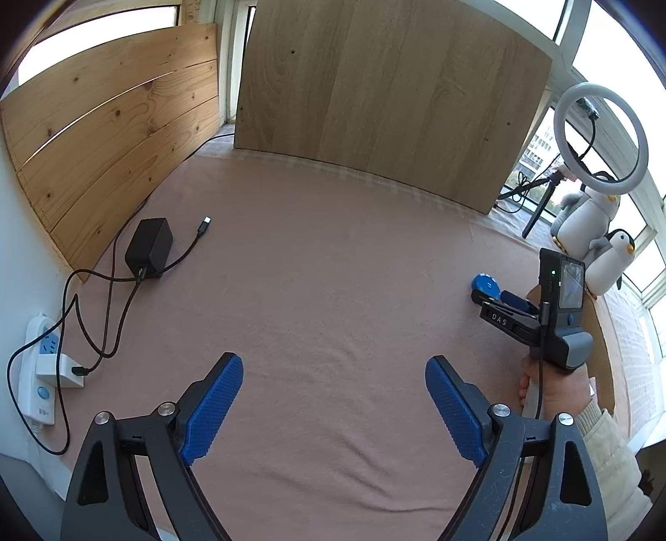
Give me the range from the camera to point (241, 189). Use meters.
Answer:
0.364 m.
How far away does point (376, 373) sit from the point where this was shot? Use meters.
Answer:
0.245 m.
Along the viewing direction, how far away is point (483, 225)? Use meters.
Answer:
0.445 m.
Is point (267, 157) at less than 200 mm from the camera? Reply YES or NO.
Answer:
NO.
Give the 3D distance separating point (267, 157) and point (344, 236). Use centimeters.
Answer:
23.9 cm.
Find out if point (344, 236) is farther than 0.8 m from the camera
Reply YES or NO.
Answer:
NO.
